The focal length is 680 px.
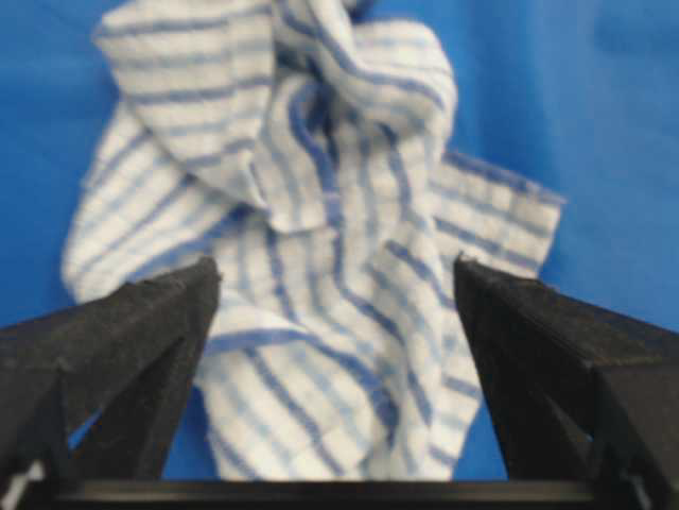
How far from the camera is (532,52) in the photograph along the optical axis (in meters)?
0.330

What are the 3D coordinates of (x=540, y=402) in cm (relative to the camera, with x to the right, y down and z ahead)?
(4.1, 3.0, 13.1)

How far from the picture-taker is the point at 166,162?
27.3cm

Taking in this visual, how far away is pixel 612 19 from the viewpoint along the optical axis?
335 mm

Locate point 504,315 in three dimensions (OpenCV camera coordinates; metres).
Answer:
(0.033, 0.012, 0.126)

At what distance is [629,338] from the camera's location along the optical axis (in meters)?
0.102

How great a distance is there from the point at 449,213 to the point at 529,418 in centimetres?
17.8

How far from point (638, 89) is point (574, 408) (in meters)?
0.273

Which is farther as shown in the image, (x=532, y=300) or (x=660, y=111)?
(x=660, y=111)

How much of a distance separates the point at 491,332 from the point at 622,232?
7.80 inches

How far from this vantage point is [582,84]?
0.325 m

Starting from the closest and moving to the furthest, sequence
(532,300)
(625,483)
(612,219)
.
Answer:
(625,483), (532,300), (612,219)

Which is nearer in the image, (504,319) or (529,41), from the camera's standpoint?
(504,319)

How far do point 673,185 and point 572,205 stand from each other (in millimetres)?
49

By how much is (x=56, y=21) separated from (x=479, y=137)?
0.218m

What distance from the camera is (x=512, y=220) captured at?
30.0 cm

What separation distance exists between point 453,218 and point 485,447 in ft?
0.324

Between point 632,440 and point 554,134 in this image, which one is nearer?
point 632,440

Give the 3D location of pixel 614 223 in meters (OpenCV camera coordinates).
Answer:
(0.130, -0.012, 0.306)

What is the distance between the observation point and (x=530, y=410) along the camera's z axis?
130 mm

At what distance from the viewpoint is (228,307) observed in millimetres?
246

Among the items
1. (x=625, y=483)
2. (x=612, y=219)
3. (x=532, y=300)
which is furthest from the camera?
(x=612, y=219)

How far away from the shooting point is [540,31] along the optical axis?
0.334m
